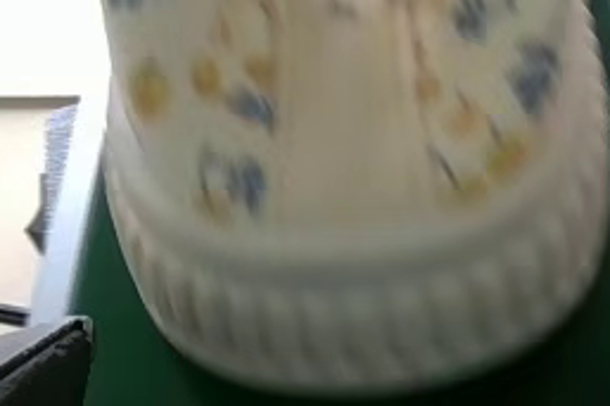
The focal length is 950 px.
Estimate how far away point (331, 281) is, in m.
0.11
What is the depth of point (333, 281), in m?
0.11
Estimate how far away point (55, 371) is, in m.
0.09
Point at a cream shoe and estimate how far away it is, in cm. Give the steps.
Pixel: (350, 65)
Opposite edges: (113, 69), (591, 43)
Size in pixels = √((591 − 113)² + (69 − 43)²) = 479 px
True size ≈ 5.7 cm
Distance = focal length × true size / size in pixels = 950 × 5.7 / 479 = 11.3 cm
